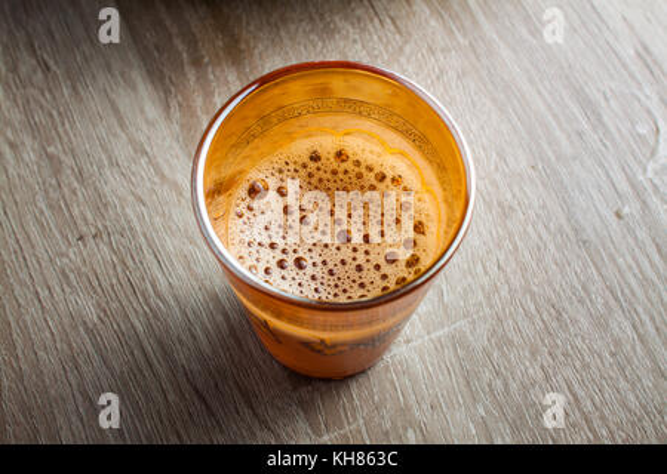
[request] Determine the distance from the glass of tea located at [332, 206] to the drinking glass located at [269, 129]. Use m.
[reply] About 0.025m apart.
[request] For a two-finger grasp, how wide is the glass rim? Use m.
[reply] My estimate is 0.062m.
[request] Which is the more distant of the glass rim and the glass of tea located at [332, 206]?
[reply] The glass of tea is further.
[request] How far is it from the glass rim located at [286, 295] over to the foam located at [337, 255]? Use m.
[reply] That's roughly 0.037m.
